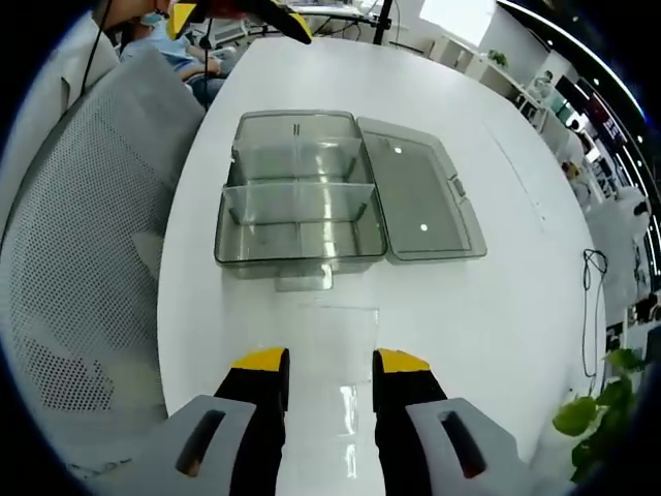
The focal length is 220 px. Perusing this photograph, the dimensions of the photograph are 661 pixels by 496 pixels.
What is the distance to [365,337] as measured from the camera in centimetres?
16.6

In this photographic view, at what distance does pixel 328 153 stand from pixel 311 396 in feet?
0.681

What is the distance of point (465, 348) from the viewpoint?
171 mm

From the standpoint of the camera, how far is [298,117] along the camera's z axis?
0.629 feet

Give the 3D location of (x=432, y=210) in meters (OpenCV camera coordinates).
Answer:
(0.098, -0.041, 0.194)

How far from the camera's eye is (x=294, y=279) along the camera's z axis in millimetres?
133

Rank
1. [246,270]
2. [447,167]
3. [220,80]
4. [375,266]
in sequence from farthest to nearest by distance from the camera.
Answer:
[220,80] > [447,167] > [375,266] > [246,270]

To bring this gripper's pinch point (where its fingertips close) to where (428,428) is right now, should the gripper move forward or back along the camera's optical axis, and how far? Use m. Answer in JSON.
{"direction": "back", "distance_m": 0.082}

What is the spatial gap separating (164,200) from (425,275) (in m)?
0.303

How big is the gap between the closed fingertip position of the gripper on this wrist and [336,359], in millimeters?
38

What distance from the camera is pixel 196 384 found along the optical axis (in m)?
0.130

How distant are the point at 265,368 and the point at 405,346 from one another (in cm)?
12.8

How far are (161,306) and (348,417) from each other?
18.6cm

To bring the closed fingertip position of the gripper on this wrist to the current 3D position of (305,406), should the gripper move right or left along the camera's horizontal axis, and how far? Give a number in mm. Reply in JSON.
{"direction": "left", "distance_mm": 24}

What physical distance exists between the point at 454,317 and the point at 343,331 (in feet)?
0.367

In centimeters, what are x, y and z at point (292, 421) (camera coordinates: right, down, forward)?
(-3.0, 13.2, 13.3)

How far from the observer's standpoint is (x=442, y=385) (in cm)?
15.6

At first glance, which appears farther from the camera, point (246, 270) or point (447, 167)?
point (447, 167)

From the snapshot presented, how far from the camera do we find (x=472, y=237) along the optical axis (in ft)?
0.610

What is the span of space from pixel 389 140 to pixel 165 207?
275 millimetres

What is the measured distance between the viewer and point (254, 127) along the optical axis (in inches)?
7.43

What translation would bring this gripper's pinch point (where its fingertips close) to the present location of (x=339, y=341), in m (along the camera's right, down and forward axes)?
(0.002, 0.008, 0.037)

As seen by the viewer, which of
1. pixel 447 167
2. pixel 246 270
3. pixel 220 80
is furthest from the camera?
pixel 220 80

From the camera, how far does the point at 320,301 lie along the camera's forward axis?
0.565ft

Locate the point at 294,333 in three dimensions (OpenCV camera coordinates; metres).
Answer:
(-0.028, 0.062, 0.160)

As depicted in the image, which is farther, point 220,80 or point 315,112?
point 220,80

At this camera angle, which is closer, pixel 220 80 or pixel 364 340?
pixel 364 340
